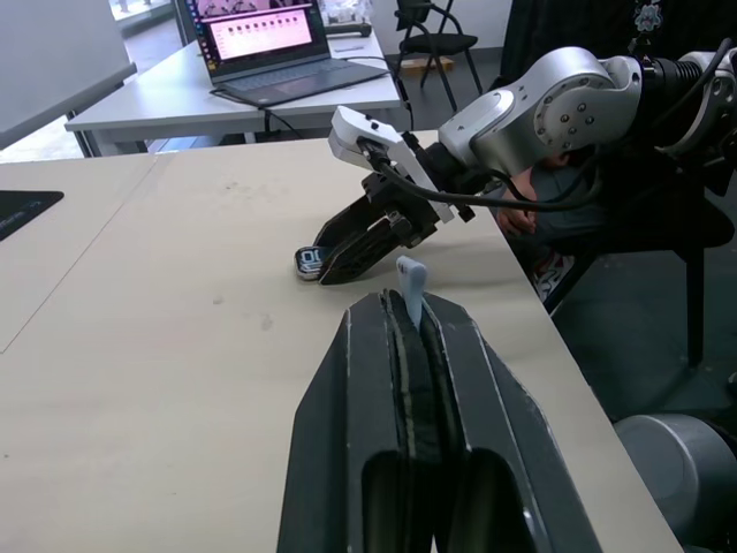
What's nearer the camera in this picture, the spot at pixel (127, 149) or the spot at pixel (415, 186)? spot at pixel (415, 186)
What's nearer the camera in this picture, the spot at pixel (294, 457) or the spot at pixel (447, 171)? spot at pixel (294, 457)
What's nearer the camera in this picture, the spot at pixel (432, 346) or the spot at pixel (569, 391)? spot at pixel (432, 346)
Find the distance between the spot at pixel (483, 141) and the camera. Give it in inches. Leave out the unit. 11.9
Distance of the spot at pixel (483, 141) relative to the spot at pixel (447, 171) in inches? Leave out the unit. 1.2
